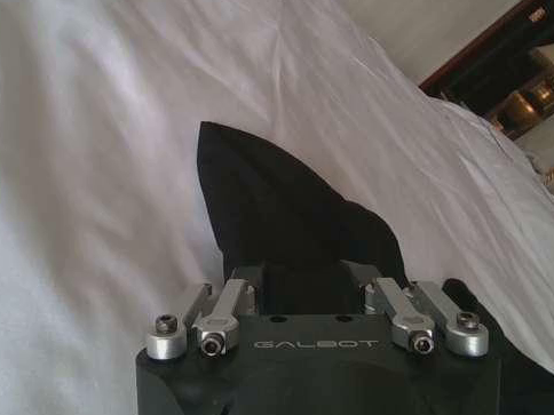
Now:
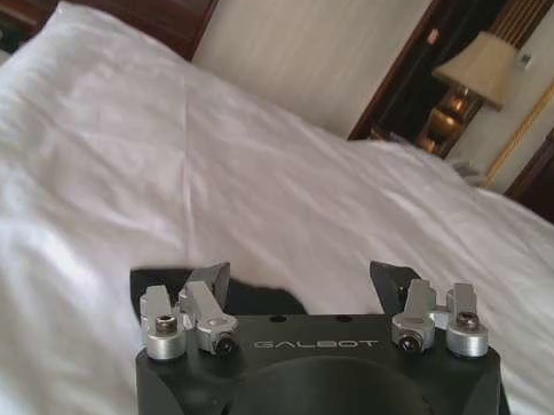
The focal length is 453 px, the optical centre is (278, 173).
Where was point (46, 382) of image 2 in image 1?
[72, 223]
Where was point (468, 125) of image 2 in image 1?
[546, 119]
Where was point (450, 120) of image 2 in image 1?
[529, 108]
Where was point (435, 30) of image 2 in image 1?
[542, 9]
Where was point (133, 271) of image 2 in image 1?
[205, 123]
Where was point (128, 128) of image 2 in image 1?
out of view
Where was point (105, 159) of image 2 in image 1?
out of view
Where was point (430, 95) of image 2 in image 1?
[513, 76]
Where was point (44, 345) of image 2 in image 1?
[78, 173]
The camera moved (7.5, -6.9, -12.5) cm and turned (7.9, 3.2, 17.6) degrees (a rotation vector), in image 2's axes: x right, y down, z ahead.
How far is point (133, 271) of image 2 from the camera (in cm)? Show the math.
Same point in image 1: (205, 123)
Lens distortion: small
Without the rotation = (205, 123) rotated by (-7.9, -3.2, -17.6) degrees = (177, 213)
Disparity in y = 213 − 271 = -58 px
Pixels from centre = 213 − 173 = 40 px
Depth = (focal length × move down − pixels from centre × move ahead) ÷ disparity = (453 × (-6.9) − 40 × (-12.5)) ÷ (-58) = (-3125.7 − (-500)) ÷ (-58) = -2625.7 ÷ (-58) = 45.3 cm
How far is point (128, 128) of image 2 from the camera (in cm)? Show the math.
Same point in image 1: out of view, so can't triangulate
Estimated depth ≈ 77.3 cm
